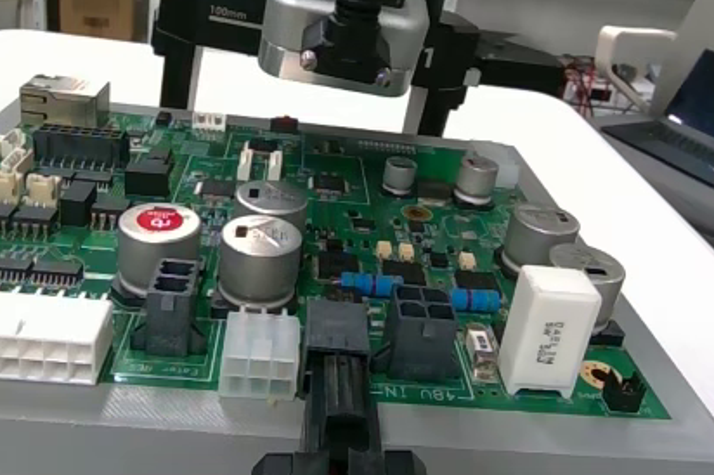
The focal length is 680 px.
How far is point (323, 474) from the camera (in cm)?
10.1
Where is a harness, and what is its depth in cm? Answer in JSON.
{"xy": [342, 403], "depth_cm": 11.7}
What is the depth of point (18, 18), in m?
1.22
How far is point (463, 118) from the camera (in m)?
0.78
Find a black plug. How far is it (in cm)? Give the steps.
Location: (333, 328)
Endpoints: (304, 333), (368, 333)
Span in pixels = 368 - 304 = 64 px
Physical span ~ 1.3 cm
Distance from the camera = focal length * physical span / span in pixels = 680 * 1.3 / 64 = 13.8 cm
